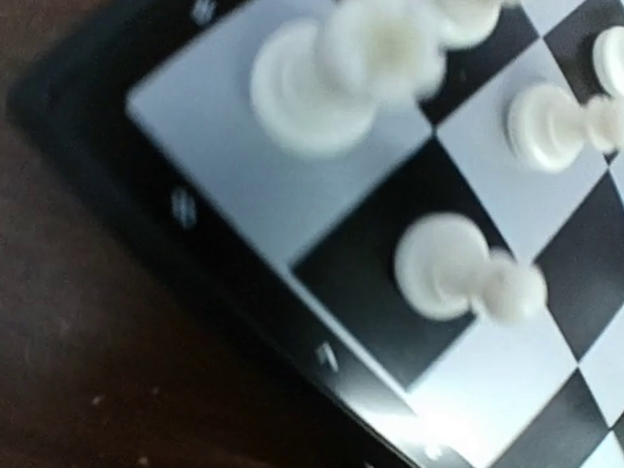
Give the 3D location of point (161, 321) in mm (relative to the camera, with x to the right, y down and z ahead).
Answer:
(-27, 15, 76)

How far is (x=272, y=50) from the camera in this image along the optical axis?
0.068 metres

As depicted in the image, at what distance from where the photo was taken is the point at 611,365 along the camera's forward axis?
0.304ft

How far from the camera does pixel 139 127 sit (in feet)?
0.218

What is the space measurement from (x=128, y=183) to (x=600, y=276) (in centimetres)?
10.1

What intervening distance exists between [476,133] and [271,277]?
0.046 metres

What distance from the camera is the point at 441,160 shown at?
7.7 cm

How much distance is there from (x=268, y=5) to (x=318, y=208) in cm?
3.6

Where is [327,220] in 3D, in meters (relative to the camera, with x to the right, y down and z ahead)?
(0.003, -0.002, 0.074)

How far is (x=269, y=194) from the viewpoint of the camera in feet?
0.235

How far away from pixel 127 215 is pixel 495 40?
7.6 centimetres

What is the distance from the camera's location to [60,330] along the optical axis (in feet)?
0.234

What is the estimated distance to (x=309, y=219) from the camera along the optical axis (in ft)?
0.240

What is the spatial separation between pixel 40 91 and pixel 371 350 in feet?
0.242

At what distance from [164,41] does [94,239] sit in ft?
0.115

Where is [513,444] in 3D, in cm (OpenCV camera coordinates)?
(4.6, 4.9, 8.7)

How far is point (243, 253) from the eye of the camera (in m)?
0.072

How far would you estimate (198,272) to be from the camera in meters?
0.071
